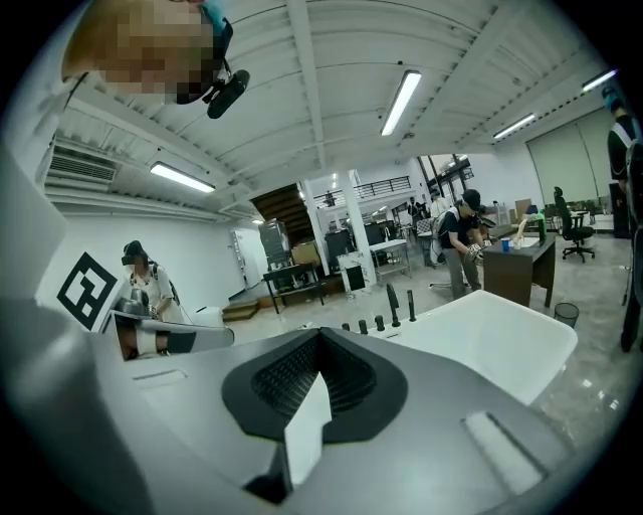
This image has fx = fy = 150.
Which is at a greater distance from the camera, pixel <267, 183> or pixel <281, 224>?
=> Pixel <281, 224>.
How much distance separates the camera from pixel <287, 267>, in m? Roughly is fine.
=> 3.0 m.
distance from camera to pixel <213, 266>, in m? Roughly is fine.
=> 3.3 m.
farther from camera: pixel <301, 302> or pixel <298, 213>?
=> Pixel <298, 213>.
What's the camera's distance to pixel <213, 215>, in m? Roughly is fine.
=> 3.1 m.
